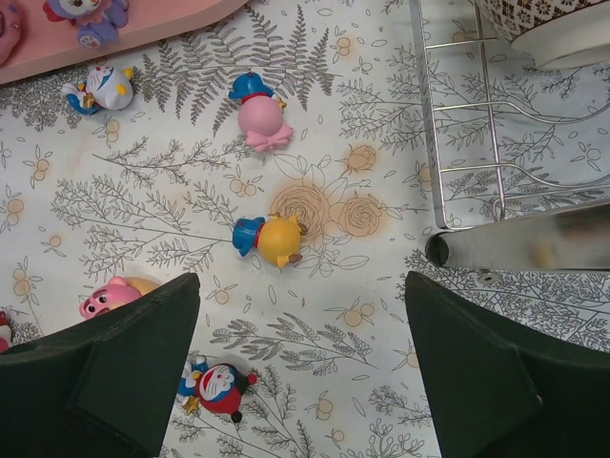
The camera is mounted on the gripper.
What's the depth of the surface at (68, 33) in this frame? Answer in centimeters. Roughly is fine. Just the number.
=> 25
Depth to the surface at (336, 132), please. Answer in centimeters. Roughly is fine. Just the number.
=> 26
Next: the surface at (553, 350) or the surface at (253, 412), which is closer to the camera?
=> surface at (553, 350)
How far off is the surface at (68, 33) from the surface at (32, 333)? Answer in centimeters. Roughly is fine. Just the number.
=> 21
How far is the surface at (553, 350) to the surface at (54, 174)? Answer in centimeters. Roughly is fine. Just the number.
=> 32
How far away from the viewer does the surface at (54, 174) sit? Answer in centimeters. Roughly is fine. Just the number.
=> 28
